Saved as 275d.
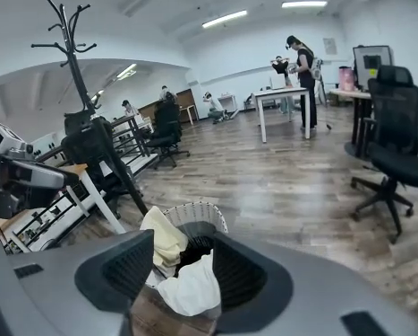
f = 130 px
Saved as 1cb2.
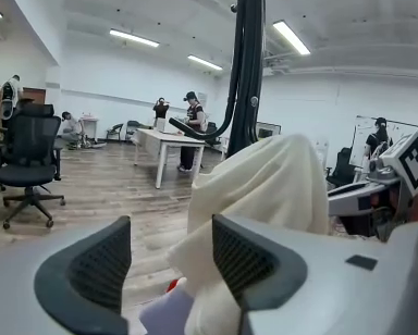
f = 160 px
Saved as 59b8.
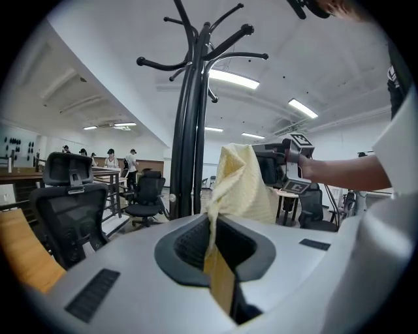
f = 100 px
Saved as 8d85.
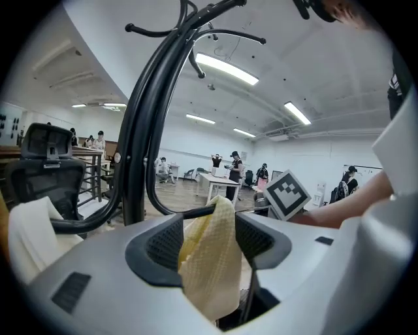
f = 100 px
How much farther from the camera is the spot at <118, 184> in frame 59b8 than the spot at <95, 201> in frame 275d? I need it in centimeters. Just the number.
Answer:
63.6
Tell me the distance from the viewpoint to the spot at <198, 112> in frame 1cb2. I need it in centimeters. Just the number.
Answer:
314.1
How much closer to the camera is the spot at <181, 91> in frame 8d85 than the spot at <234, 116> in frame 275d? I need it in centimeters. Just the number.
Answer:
146.8
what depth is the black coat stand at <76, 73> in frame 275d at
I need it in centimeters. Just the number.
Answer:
38.5
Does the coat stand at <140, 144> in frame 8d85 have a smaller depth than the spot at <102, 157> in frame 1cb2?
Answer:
Yes
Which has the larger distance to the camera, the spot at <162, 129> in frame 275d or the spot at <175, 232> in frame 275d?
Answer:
spot at <162, 129> in frame 275d
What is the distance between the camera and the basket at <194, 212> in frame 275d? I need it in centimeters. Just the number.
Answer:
70.3
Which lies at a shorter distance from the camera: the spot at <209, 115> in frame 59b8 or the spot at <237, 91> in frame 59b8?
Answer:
spot at <237, 91> in frame 59b8
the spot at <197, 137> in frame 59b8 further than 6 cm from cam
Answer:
Yes
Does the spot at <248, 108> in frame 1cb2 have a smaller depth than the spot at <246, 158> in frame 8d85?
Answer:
Yes
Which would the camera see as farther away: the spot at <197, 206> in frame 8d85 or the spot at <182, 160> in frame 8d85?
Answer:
spot at <182, 160> in frame 8d85
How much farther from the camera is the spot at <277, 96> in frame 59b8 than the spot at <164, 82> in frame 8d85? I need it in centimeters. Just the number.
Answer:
226.0
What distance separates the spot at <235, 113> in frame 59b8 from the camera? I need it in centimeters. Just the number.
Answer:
360.6
